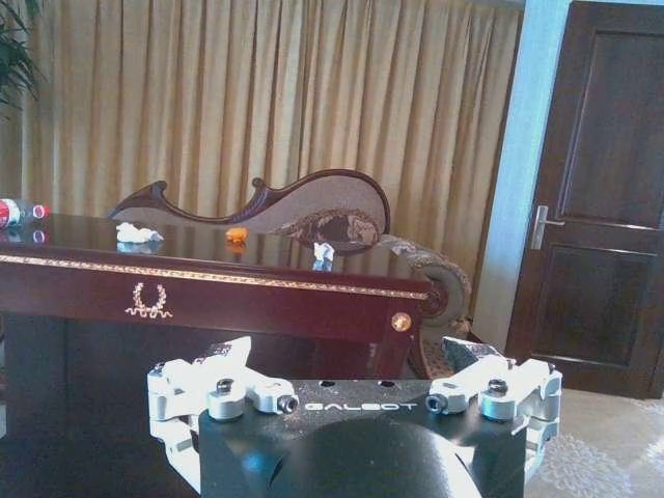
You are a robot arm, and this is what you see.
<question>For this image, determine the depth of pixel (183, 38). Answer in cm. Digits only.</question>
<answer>270.8</answer>
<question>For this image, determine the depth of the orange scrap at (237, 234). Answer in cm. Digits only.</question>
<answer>106.2</answer>
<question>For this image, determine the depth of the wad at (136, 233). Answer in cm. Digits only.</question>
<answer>91.0</answer>
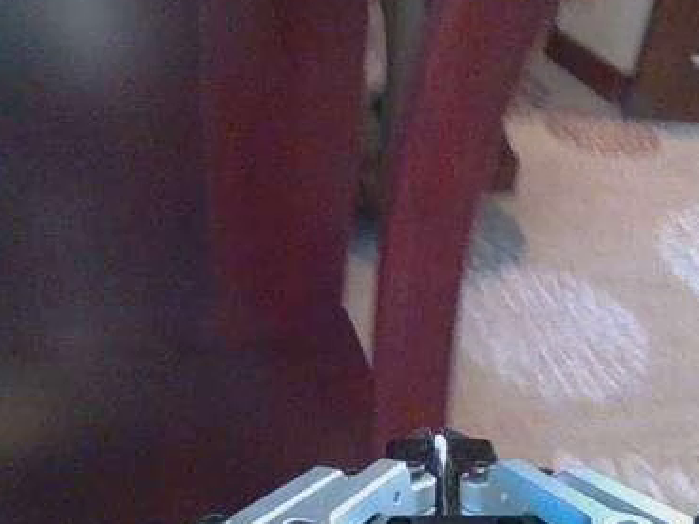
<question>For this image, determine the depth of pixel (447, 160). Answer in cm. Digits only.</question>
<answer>51.3</answer>
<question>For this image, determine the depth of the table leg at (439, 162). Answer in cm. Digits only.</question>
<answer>51.2</answer>
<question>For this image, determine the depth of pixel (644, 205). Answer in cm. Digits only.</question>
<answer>156.7</answer>
